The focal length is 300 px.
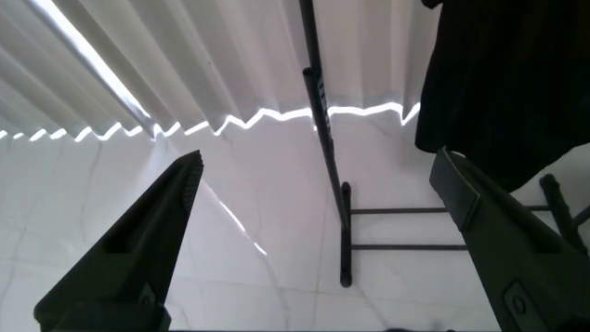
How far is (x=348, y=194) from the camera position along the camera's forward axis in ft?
3.945

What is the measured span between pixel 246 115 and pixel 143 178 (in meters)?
0.601

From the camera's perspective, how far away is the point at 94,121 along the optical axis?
5.539ft

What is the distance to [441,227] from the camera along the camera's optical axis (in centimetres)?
108.1

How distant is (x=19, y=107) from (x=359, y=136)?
1837 millimetres

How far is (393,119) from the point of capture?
1389mm

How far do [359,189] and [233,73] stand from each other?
2.524 feet

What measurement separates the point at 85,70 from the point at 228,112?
66.5 centimetres

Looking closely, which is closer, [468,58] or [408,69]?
[468,58]

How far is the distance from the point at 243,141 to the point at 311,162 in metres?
0.373

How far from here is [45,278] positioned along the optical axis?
1263 millimetres

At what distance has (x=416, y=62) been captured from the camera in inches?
48.09

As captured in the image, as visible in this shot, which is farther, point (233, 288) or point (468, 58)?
point (233, 288)

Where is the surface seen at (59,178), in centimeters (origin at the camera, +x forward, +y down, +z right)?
(161.3, 6.6, -127.5)

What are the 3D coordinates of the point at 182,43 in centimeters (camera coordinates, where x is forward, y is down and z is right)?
(125.7, -51.3, -47.1)

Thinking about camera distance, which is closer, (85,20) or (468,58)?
(468,58)

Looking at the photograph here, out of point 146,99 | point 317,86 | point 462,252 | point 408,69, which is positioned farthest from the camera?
point 146,99

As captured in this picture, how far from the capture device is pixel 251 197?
1309mm

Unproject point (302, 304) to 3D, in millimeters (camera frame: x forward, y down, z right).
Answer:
(1028, 475, 25)

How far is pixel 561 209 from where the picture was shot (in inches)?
39.49

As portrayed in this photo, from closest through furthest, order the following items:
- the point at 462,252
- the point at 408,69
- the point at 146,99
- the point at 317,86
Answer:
the point at 317,86 < the point at 462,252 < the point at 408,69 < the point at 146,99

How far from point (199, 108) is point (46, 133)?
109.9cm

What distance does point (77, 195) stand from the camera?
152.0cm
